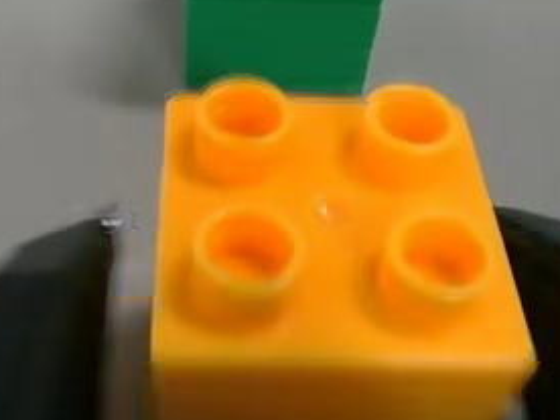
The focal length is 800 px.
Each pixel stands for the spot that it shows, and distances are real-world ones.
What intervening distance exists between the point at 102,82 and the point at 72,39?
1.3cm

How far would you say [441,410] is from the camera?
7.5 cm

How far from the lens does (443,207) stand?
0.08 meters

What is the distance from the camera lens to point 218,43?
130 mm

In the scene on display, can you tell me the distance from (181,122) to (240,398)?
0.03m

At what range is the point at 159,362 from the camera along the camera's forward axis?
6.9cm

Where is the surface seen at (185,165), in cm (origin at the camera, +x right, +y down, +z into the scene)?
(-1.0, -0.5, 8.5)

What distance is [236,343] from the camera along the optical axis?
7.0cm

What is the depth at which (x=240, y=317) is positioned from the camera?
0.229ft

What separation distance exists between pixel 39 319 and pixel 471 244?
41 mm

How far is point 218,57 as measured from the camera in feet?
0.43

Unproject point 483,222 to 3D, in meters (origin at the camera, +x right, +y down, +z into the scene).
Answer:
(0.020, 0.001, 0.082)

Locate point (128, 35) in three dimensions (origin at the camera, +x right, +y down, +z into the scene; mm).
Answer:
(-27, -32, 142)

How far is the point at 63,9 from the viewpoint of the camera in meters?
0.14

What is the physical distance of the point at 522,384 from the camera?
0.07 m
